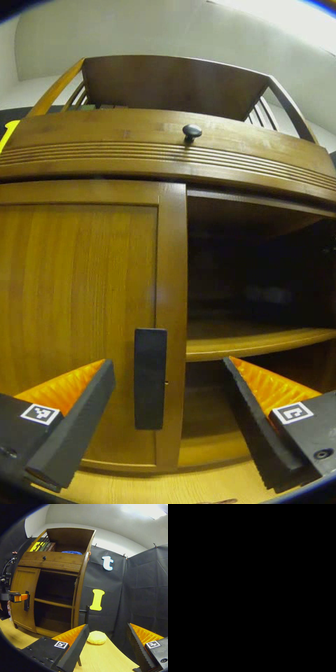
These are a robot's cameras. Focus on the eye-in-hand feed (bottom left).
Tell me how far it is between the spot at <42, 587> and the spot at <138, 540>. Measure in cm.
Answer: About 305.0 centimetres, straight-line.
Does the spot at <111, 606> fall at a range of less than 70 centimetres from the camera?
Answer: no
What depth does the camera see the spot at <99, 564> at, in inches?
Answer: Depth: 45.4 inches.
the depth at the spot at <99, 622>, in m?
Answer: I'd say 1.074 metres.
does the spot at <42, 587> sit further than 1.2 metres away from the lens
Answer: no
